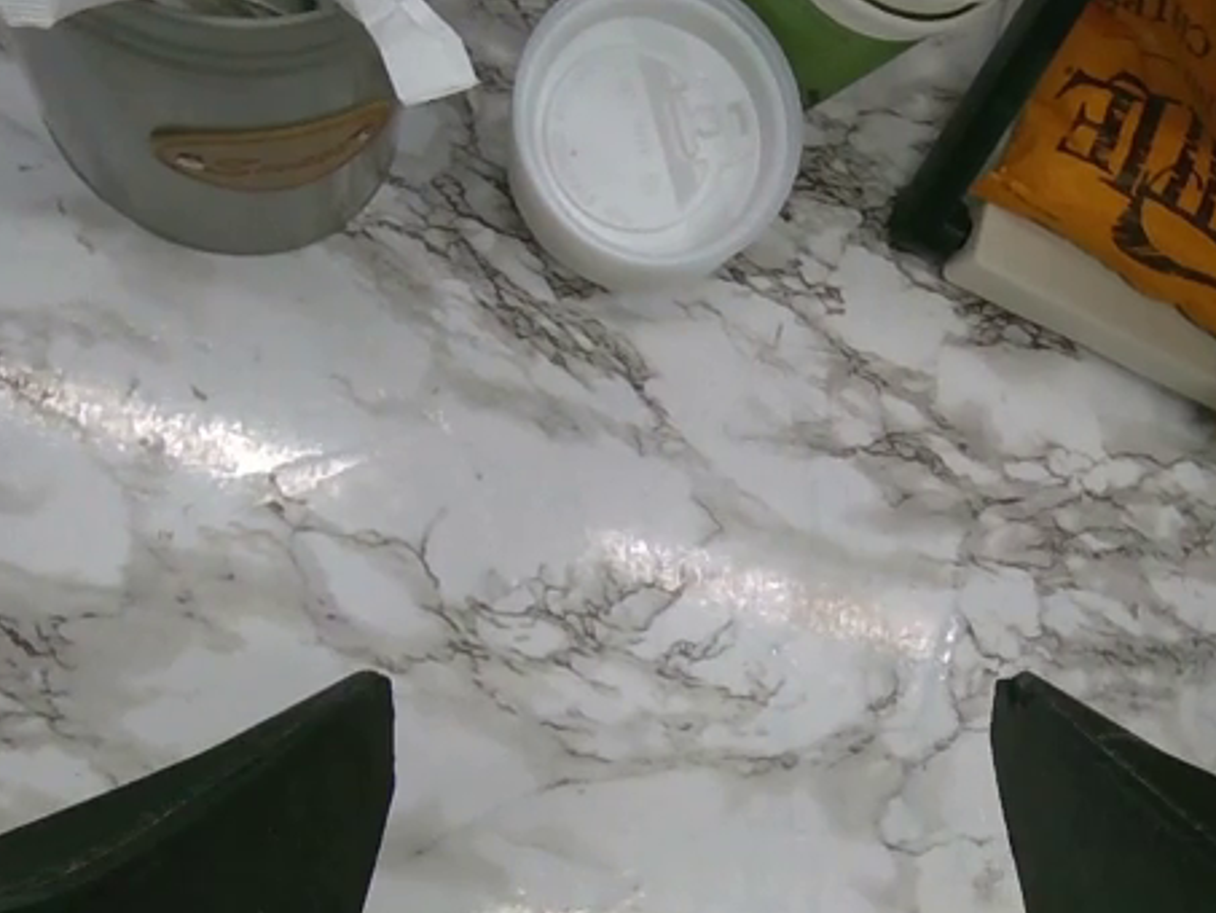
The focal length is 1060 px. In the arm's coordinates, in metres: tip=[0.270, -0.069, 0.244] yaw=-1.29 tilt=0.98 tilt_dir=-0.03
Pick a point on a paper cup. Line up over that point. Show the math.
Paper cup: at (833, 33)
Where the gripper would land: (442, 644)
Offset right in the image ~ 0.105 m
Offset up in the image ~ 0.192 m
Image right, in the arm's axes = (cos(yaw), sin(yaw)) = (cos(-1.29), sin(-1.29)) = (0.277, -0.961)
Image up, in the arm's axes = (-sin(yaw), cos(yaw)) = (0.961, 0.277)
Move = offset right * image right + offset up * image up = 0.105 * (0.277, -0.961) + 0.192 * (0.961, 0.277) = (0.214, -0.048) m
Goal = tip + move = (0.270, -0.069) + (0.214, -0.048) = (0.484, -0.117) m
Distance to move = sqrt(0.214**2 + (-0.048)**2) = 0.219 m
Lined up already (within 0.02 m)? 0.219 >= 0.02, so no
